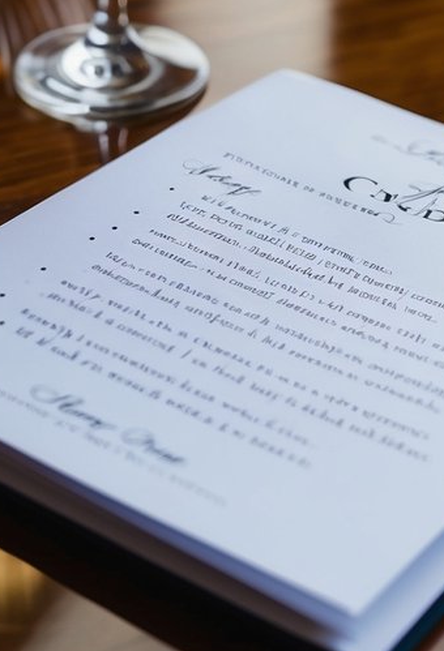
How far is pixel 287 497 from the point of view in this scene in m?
0.47

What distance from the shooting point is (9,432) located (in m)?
0.49

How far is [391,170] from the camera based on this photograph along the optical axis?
644 millimetres

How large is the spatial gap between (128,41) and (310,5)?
120 mm

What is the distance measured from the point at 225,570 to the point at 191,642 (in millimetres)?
21

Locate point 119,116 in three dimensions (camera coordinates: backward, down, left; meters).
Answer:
(-0.71, -0.09, 0.05)

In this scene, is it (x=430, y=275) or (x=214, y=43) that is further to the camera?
(x=214, y=43)

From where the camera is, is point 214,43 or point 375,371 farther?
point 214,43

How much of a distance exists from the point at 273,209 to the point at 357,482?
0.17 m

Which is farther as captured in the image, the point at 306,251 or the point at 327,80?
the point at 327,80

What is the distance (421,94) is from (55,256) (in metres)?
0.23

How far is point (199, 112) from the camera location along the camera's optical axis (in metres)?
0.70

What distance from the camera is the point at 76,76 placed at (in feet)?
2.40

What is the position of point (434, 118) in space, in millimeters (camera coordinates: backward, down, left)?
(-713, -94, -96)

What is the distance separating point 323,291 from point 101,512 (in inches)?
5.0

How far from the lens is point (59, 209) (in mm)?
616

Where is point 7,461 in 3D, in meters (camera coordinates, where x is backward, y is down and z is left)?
(-0.50, 0.04, 0.07)

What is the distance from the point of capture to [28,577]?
0.47 m

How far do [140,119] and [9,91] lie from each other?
70 mm

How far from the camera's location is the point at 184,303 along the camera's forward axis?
21.8 inches

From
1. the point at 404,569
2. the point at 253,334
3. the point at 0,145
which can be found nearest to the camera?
the point at 404,569

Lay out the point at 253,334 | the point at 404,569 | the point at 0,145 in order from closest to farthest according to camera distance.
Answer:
the point at 404,569 < the point at 253,334 < the point at 0,145

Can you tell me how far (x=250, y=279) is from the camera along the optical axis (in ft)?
1.86
